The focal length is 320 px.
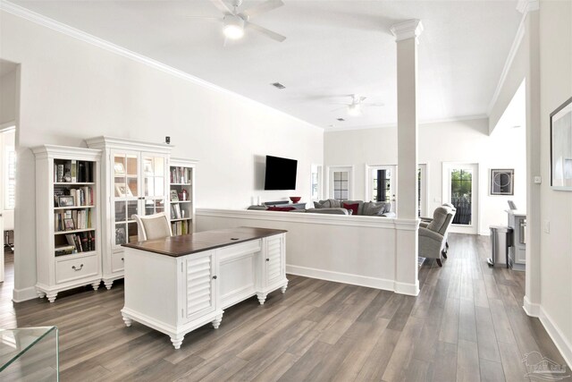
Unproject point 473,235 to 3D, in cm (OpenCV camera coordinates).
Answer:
(487, 116, 829)

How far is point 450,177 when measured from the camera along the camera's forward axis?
29.1 ft

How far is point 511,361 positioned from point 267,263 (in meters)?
2.29

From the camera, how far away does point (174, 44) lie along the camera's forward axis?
14.4 ft

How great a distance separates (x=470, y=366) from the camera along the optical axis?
231cm

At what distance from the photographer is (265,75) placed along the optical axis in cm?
553

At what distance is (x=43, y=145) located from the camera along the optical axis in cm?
352

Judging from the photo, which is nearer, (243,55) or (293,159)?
(243,55)

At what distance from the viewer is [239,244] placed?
324 centimetres

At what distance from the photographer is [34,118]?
3732mm

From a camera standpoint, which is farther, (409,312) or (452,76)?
(452,76)

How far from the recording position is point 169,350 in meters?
2.54

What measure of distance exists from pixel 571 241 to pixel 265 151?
20.1 ft

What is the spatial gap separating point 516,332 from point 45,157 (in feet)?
16.6

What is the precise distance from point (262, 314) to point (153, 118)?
3546 millimetres

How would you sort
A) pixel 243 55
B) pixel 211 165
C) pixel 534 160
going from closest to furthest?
pixel 534 160 < pixel 243 55 < pixel 211 165

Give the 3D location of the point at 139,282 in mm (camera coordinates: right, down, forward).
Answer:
(-1306, 815, 2850)

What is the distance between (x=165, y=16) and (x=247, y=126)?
3476mm

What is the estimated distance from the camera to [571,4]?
2.27 meters

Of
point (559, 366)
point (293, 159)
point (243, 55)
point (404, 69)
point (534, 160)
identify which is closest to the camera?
point (559, 366)

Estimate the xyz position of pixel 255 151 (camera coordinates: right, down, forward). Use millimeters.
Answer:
(-711, -907, 7355)

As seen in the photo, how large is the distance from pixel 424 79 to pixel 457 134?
12.4 feet

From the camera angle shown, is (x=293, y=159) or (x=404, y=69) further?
(x=293, y=159)
